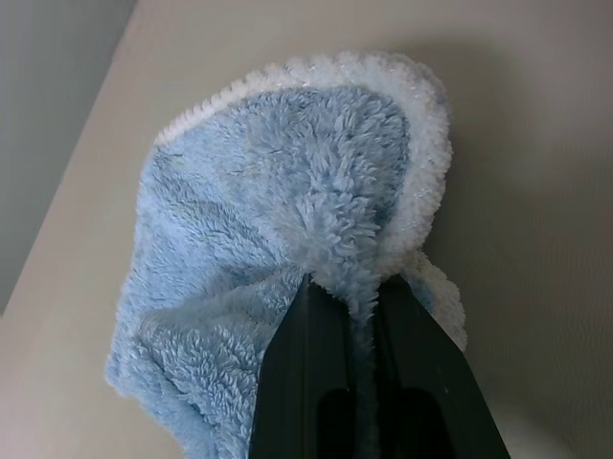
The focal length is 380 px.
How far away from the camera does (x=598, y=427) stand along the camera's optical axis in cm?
8.1

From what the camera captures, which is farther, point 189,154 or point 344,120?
point 189,154

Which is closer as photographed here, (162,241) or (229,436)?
(229,436)

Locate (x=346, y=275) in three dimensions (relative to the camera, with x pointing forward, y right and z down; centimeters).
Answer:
(7.3, 0.9, 0.9)

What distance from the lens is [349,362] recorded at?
65mm

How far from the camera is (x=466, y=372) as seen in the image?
6.3 centimetres

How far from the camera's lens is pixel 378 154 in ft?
0.258

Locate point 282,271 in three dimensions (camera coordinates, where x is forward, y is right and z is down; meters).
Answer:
(0.100, -0.005, 0.011)

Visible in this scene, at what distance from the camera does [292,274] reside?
93mm

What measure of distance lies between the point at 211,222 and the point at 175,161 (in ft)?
0.100

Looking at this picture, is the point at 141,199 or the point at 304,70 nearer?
the point at 304,70

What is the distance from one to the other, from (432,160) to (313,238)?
28 mm

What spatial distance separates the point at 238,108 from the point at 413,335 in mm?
80

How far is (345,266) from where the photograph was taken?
2.87 inches

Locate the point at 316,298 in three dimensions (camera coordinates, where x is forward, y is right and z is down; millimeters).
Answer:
(71, 3, 13)

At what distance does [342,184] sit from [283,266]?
0.034 meters

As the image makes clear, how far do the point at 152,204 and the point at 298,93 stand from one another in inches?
3.15

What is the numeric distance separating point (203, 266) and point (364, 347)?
75mm

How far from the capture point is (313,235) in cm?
7.6

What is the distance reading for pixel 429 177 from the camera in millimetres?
74

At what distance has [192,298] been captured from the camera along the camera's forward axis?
0.433 ft
